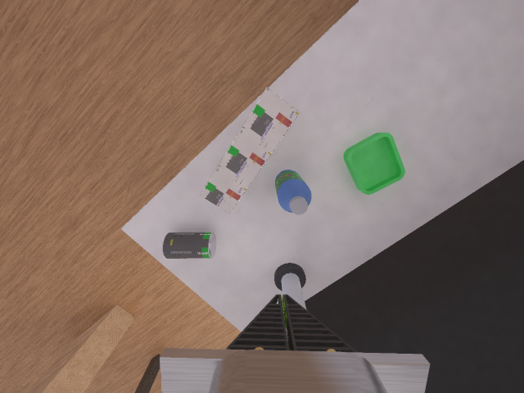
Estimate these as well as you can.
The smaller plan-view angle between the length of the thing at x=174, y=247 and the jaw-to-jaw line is 2 deg.
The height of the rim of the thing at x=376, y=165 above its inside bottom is 19 mm.
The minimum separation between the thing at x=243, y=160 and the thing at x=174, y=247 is 117 mm.
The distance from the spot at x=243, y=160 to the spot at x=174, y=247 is 293 mm.
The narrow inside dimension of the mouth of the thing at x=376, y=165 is 89 mm.
